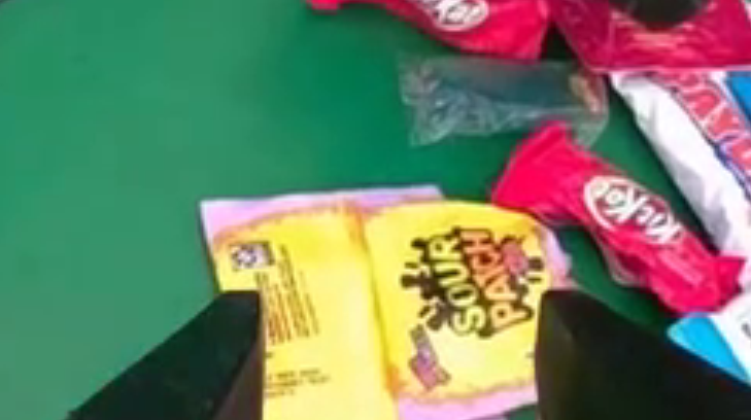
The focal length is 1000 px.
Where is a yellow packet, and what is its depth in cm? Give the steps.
Position in the image: (458, 251)
Edge pixels: (458, 202), (458, 403)
Apparent size = 403 - 202 = 201 px
Real size ≈ 6.2 cm
Depth = focal length * real size / apparent size = 1000 * 6.2 / 201 = 30.8 cm
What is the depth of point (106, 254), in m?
0.299
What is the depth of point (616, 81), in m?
0.350
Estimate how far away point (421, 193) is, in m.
0.325
